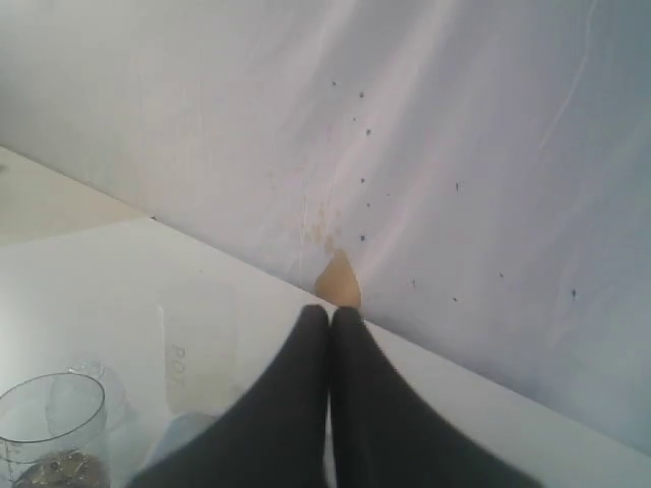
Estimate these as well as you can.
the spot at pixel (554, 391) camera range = 72.8 cm.
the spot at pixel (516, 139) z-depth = 70.8 cm.
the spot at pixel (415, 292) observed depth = 85.4 cm.
